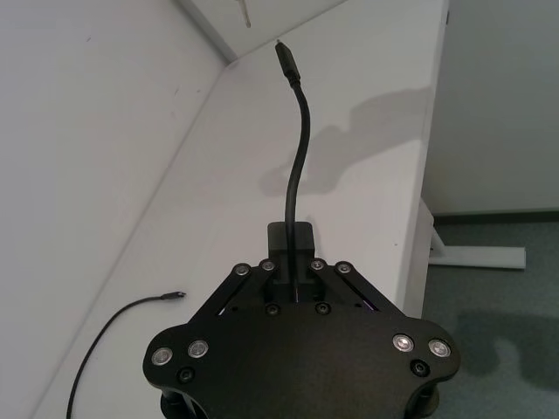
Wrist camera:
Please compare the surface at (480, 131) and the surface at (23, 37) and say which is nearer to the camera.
Comparing how far the surface at (480, 131) and the surface at (23, 37) are from the camera, the nearer is the surface at (23, 37).
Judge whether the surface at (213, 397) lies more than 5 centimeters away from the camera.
Yes
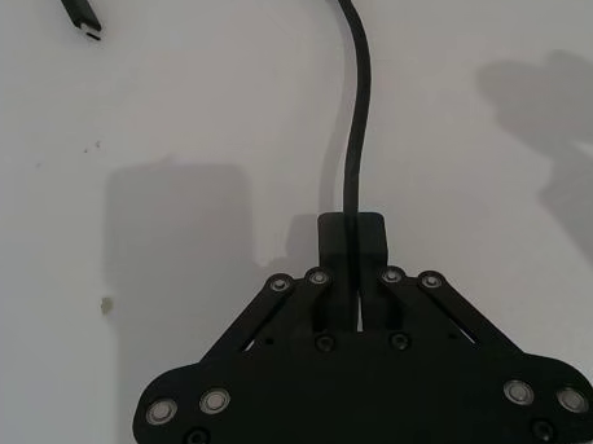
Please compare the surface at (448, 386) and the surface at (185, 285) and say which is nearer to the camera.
Comparing how far the surface at (448, 386) and the surface at (185, 285) are from the camera, the nearer is the surface at (448, 386).
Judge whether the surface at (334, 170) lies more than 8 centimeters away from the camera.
Yes
